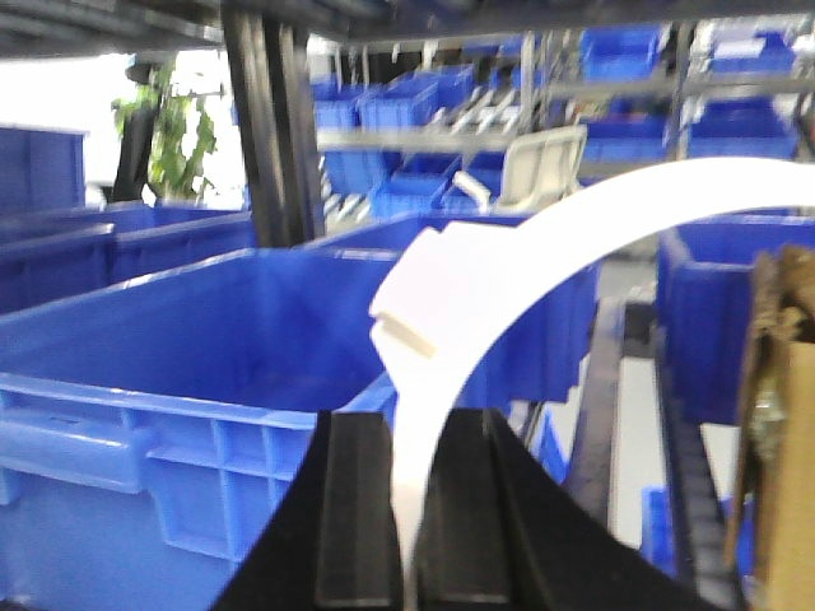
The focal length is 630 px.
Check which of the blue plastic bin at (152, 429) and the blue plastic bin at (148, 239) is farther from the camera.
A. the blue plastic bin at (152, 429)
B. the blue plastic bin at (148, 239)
B. the blue plastic bin at (148, 239)

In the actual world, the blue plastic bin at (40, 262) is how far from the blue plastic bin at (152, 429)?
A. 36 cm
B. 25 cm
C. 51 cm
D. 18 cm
C. 51 cm

